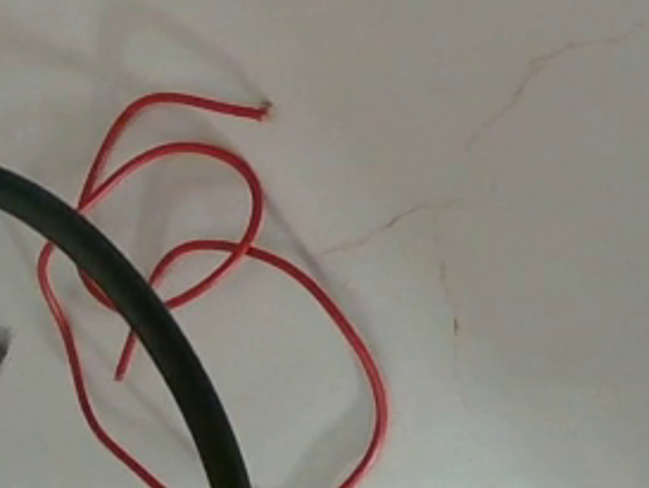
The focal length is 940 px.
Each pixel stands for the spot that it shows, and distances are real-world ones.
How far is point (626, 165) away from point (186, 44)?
0.135 m

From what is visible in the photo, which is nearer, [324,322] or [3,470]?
[324,322]

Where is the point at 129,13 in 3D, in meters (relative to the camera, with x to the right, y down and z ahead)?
(-0.063, -0.075, 0.297)

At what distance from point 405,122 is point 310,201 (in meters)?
0.038

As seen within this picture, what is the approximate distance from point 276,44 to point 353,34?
2.4cm

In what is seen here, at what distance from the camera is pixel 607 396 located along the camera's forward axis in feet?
0.850

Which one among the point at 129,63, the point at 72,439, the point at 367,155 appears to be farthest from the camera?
the point at 72,439

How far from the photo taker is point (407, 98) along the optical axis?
0.267 metres

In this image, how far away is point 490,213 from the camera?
10.37 inches

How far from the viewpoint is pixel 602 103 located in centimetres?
24.8

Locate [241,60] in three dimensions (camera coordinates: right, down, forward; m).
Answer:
(-0.026, -0.056, 0.285)

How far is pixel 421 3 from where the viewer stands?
26.2 cm

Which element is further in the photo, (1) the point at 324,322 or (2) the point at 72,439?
(2) the point at 72,439

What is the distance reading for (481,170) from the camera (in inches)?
10.33

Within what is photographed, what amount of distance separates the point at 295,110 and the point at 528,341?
94 mm

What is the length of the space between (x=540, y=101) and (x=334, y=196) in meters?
0.065

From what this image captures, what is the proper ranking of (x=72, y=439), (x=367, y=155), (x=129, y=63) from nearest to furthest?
(x=367, y=155) → (x=129, y=63) → (x=72, y=439)

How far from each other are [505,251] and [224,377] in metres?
0.100

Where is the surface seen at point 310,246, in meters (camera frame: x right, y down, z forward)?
(-0.005, 0.001, 0.286)

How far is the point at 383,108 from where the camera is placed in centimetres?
27.0

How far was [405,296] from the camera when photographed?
10.88 inches

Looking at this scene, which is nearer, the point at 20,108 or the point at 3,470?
the point at 20,108

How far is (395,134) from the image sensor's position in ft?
0.887
